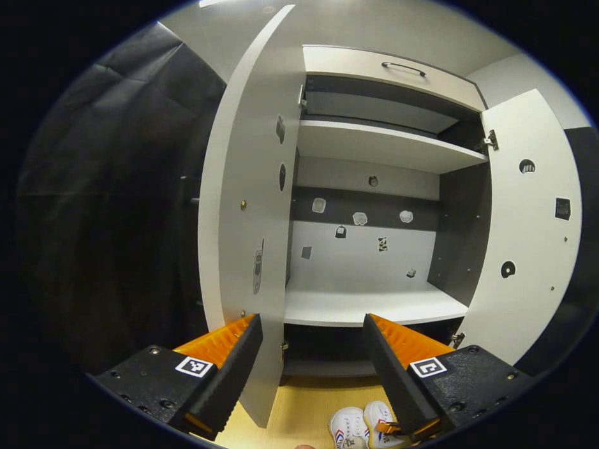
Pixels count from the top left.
Input: What is the depth value of the spot at column 314, row 259?
Output: Around 26.4 inches
Input: The spot at column 240, row 244 vs the open shoe cabinet at column 374, row 308: is the first one nearer the camera? Answer yes or no.
Output: Yes
Input: Which is closer to the camera if you compare the spot at column 443, row 101 and the spot at column 449, row 185?
Output: The spot at column 443, row 101
Input: If I'm looking through this camera, how far away is the spot at column 232, row 154?
Output: Around 4.4 inches
Input: Given the spot at column 349, row 88 and the spot at column 444, row 238, return the one farther from the camera.
Output: The spot at column 444, row 238
